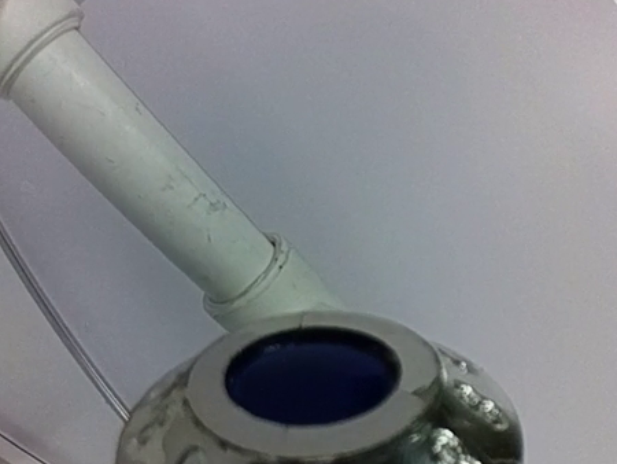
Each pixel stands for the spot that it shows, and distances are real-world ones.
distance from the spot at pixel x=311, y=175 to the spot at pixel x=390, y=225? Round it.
Around 12 cm, point to point.

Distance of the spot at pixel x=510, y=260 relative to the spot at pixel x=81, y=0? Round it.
I'd say 71 cm.

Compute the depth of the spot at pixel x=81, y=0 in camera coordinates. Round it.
Estimated at 59 cm.

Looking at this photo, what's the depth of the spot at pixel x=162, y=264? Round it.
The depth is 62 cm.

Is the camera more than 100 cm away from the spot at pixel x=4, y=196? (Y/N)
N

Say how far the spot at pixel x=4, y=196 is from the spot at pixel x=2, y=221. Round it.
The distance is about 4 cm.

